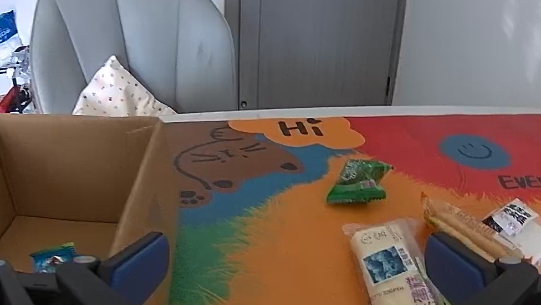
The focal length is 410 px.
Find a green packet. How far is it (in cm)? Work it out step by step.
Position in the image: (357, 181)
Opposite edges: (359, 159), (359, 203)
Span in pixels = 203 - 159 = 44 px
True span ≈ 4.0 cm
Distance from the camera = focal length · true span / span in pixels = 410 · 4.0 / 44 = 37.3 cm
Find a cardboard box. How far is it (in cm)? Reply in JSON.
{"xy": [31, 183], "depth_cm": 28.5}
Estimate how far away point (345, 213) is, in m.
0.358
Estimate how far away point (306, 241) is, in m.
0.324
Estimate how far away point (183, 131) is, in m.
0.480
